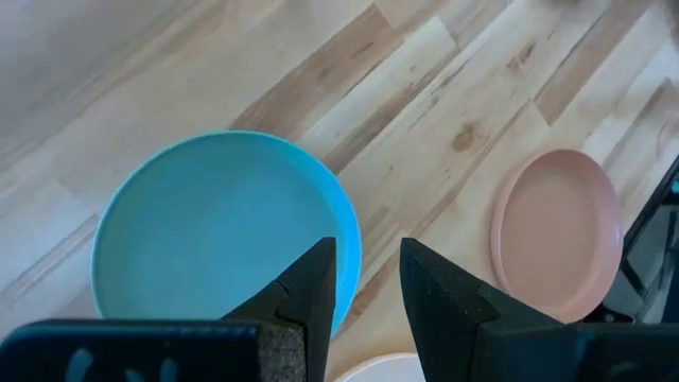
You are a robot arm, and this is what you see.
To get my fingers lined up with the brownish-peach plate at 557,221, which way and how far do I move sideways? A rough figure will do.
Answer:
Right 233 millimetres
What's the remaining forward stroke to the brownish-peach plate at 557,221? A rough figure will do.
Answer:
Roughly 256 millimetres
